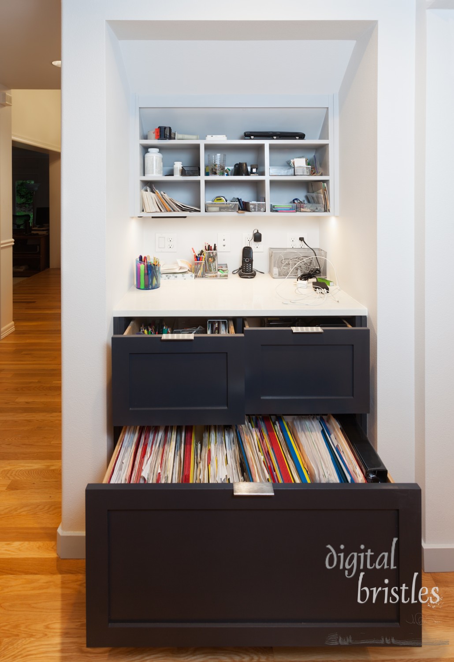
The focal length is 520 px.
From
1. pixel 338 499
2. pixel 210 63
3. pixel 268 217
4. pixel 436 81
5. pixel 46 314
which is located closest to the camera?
pixel 338 499

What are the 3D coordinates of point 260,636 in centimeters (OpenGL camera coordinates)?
(9, -81, -138)

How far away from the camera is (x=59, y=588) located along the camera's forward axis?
180 centimetres

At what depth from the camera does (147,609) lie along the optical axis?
54.0 inches

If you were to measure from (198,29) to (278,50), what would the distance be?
43 centimetres

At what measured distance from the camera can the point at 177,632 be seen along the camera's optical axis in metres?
1.38

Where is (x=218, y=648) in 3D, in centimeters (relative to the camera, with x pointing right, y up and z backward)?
(-2, -94, -154)

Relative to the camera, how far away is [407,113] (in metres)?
1.82

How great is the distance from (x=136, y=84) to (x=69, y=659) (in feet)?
7.11

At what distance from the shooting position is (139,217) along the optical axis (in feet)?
8.57

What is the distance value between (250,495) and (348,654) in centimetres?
62

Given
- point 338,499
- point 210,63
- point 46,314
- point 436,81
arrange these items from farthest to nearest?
point 46,314
point 210,63
point 436,81
point 338,499

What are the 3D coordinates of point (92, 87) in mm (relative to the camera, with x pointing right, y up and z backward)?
(-450, 816, -1754)

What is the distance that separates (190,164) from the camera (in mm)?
2654

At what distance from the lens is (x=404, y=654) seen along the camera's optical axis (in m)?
1.53

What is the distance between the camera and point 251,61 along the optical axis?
2.19 meters

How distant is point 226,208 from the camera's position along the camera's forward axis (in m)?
2.53

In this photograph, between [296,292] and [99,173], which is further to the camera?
[296,292]

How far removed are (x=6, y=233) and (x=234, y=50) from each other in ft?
12.9

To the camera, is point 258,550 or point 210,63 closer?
point 258,550

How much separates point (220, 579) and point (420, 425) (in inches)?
36.3

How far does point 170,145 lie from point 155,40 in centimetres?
51
